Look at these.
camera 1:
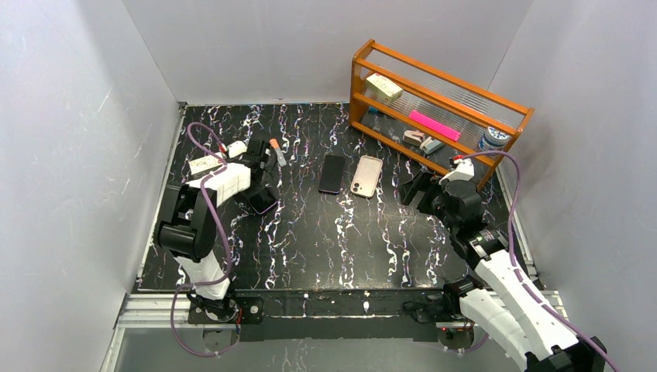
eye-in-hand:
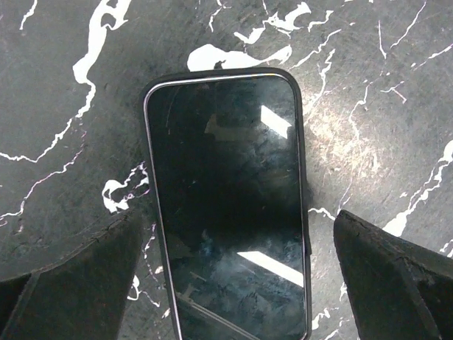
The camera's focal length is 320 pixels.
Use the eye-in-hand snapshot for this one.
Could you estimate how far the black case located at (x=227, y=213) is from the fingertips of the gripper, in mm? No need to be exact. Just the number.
8
